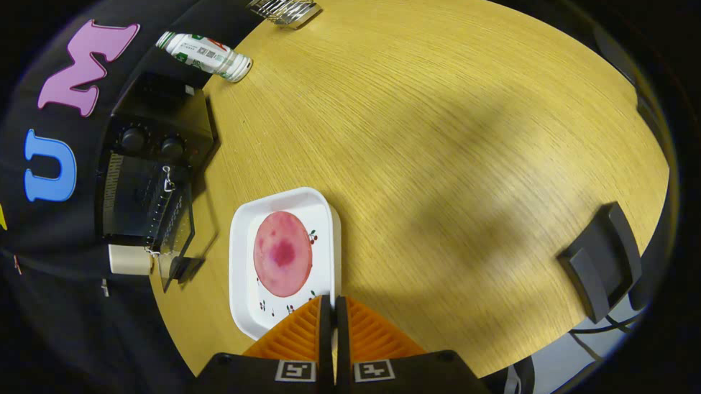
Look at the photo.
The wooden table at column 446, row 152 has a depth from the camera of 17 centimetres.
Looking through the camera, the green-and-white bottle at column 205, row 55 is about 26 centimetres away.
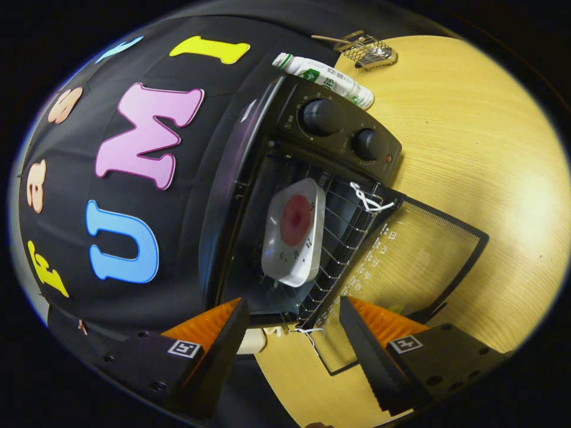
The white square plate at column 281, row 261 has a depth from the camera of 27 centimetres.
Looking through the camera, the spot at column 382, row 112 is about 26 centimetres away.
